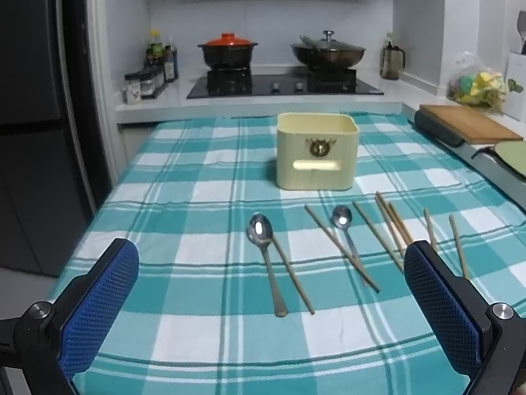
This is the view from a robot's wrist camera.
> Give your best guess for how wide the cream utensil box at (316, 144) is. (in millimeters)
around 154 millimetres
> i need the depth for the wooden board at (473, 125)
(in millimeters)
around 768 millimetres
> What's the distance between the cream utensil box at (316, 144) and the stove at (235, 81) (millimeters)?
around 744 millimetres
